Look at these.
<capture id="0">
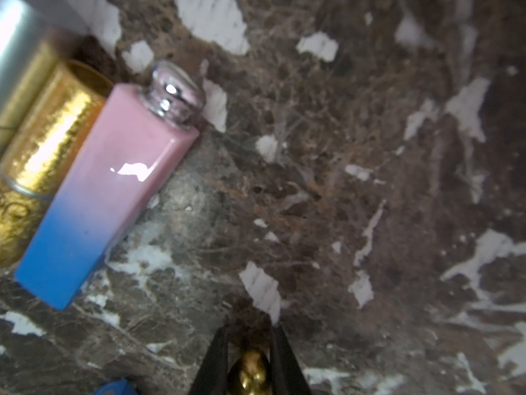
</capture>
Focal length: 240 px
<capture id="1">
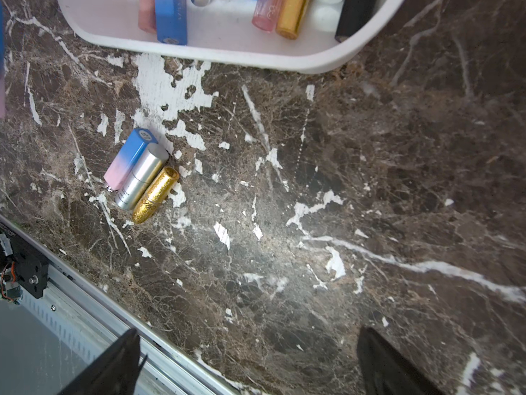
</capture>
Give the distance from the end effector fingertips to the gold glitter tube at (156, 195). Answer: around 7.0 inches
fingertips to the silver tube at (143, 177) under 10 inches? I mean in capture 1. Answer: yes
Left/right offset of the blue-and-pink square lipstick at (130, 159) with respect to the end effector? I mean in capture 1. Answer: left 4.8 inches
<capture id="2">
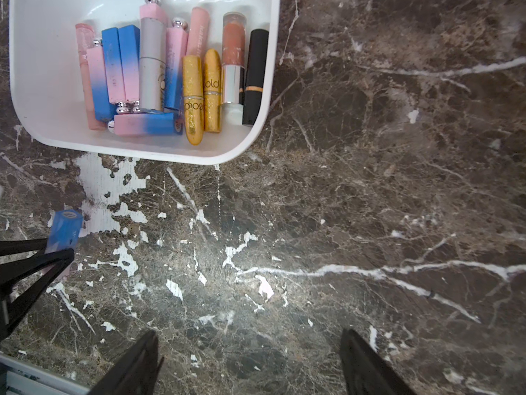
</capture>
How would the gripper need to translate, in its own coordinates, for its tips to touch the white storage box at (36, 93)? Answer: left 8.5 inches, up 2.3 inches, forward 7.4 inches
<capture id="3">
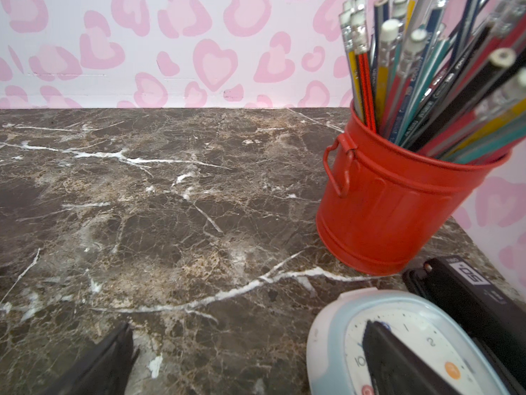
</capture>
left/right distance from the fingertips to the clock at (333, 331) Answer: right 2.0 inches
